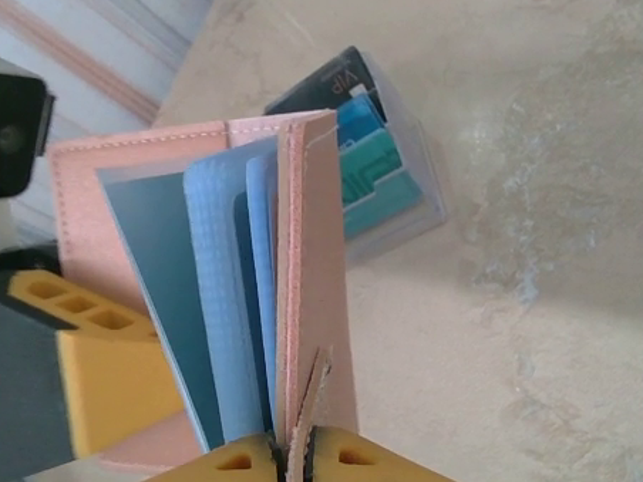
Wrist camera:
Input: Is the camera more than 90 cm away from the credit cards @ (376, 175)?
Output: no
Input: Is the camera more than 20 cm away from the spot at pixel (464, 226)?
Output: yes
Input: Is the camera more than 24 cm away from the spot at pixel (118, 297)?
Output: no
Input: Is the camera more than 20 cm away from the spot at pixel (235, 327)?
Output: no
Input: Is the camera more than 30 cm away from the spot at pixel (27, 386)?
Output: no
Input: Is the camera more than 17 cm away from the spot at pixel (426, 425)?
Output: yes
